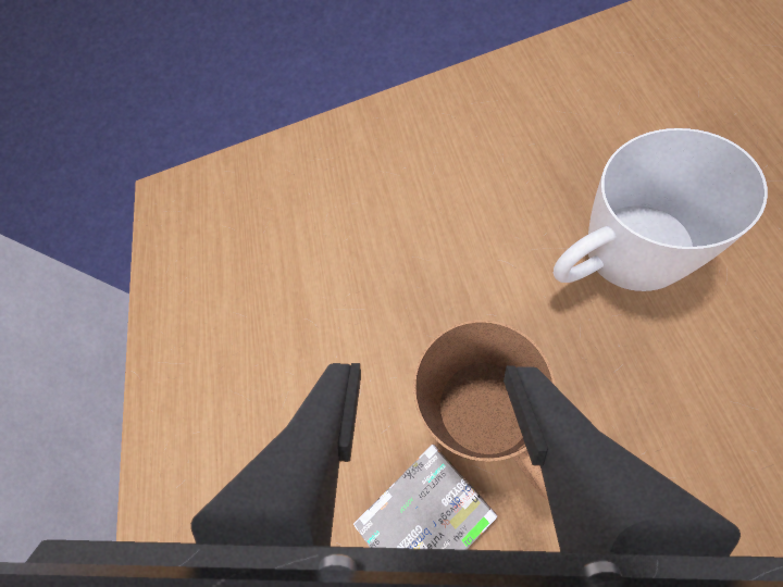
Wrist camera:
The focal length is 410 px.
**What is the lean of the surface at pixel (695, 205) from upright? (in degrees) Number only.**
7

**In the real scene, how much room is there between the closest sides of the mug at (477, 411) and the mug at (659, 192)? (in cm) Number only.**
6.1

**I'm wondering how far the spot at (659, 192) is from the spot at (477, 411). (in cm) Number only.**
20.8

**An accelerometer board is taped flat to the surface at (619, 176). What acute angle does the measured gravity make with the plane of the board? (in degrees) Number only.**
4

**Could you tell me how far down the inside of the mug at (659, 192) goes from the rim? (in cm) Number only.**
7.4

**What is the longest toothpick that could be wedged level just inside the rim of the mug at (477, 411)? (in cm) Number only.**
6.8

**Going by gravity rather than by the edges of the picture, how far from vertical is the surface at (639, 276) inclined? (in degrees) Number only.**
6

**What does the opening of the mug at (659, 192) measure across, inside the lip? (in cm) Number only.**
8.1

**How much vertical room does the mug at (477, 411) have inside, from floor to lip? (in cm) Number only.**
8.6

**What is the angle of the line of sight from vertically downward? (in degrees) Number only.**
26

